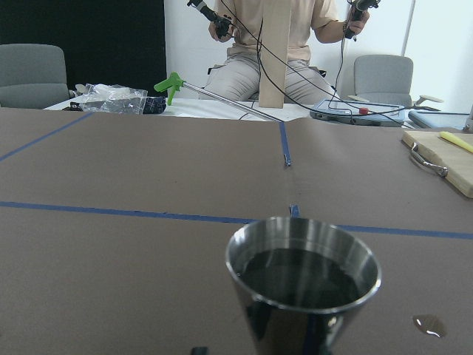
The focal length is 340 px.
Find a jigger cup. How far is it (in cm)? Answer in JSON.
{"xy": [304, 275], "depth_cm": 13.4}
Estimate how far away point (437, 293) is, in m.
0.262
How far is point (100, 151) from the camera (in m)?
0.522
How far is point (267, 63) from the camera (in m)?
1.241
